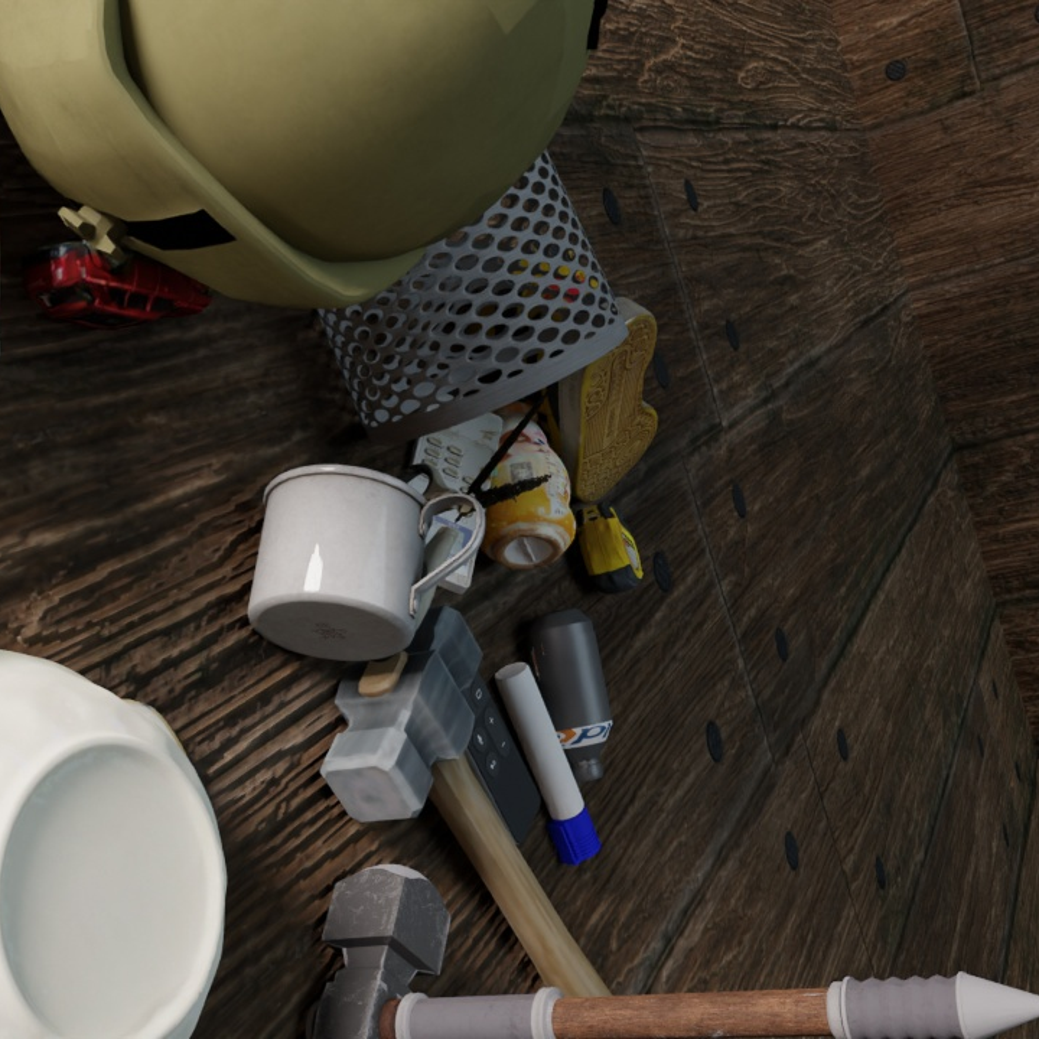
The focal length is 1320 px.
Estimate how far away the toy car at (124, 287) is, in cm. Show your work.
Edge pixels: (27, 275), (211, 300)
True span across the line of sight ≈ 8.2 cm
Span in pixels = √((211 − 27)² + (300 − 275)²) = 186 px
Distance = focal length × true span ÷ span in pixels = 1320 × 8.2 ÷ 186 = 58.2 cm
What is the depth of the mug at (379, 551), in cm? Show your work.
Edge pixels: (256, 554), (475, 554)
True span across the line of sight ≈ 10.5 cm
Span in pixels = 475 − 256 = 219 px
Distance = focal length × true span ÷ span in pixels = 1320 × 10.5 ÷ 219 = 63.3 cm
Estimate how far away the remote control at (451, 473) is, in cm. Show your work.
Edge pixels: (485, 413), (447, 594)
True span across the line of sight ≈ 11.0 cm
Span in pixels = √((485 − 447)² + (594 − 413)²) = 185 px
Distance = focal length × true span ÷ span in pixels = 1320 × 11.0 ÷ 185 = 78.5 cm
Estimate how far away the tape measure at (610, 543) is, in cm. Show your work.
Edge pixels: (596, 504), (620, 592)
True span across the line of sight ≈ 6.6 cm
Span in pixels = √((620 − 596)² + (592 − 504)²) = 91 px
Distance = focal length × true span ÷ span in pixels = 1320 × 6.6 ÷ 91 = 95.7 cm
